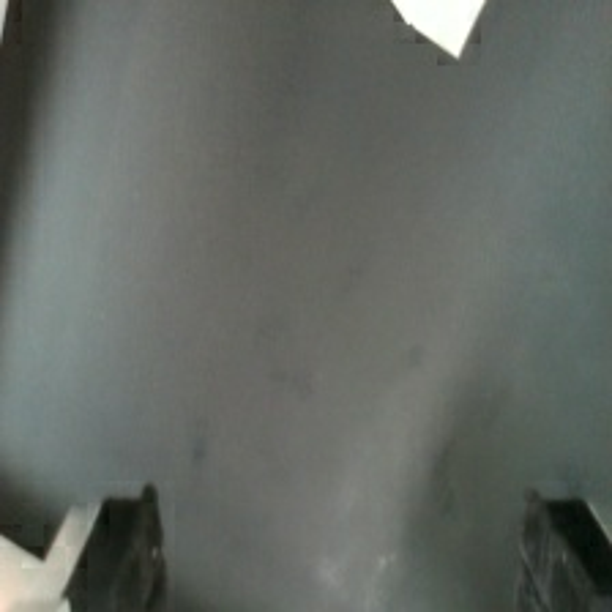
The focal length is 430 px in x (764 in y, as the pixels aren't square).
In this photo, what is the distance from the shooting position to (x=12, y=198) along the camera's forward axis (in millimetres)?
144

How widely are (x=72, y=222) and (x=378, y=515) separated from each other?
133 mm

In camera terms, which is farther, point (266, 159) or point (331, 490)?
point (331, 490)

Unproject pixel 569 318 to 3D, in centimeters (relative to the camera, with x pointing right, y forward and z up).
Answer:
(9.9, 16.6, -0.4)

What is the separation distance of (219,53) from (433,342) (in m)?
0.097

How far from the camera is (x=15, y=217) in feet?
0.476

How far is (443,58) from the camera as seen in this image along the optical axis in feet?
0.461

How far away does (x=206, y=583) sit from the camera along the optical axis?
187 mm

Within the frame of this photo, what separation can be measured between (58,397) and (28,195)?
0.044 metres

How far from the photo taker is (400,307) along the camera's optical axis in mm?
161

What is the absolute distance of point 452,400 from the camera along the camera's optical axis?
172 millimetres

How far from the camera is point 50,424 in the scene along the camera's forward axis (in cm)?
16.4

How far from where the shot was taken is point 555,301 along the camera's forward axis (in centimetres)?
16.4

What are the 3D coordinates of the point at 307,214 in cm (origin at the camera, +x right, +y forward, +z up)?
(-0.1, 15.0, 1.7)

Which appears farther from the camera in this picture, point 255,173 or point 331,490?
point 331,490

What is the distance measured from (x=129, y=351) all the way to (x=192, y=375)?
0.90 inches

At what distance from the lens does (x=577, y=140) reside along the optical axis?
0.490ft

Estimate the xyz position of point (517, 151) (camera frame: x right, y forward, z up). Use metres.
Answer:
(0.071, 0.149, 0.029)

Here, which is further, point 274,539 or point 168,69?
point 274,539

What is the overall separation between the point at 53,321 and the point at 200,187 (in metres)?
0.061

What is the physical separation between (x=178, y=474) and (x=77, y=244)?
62 mm
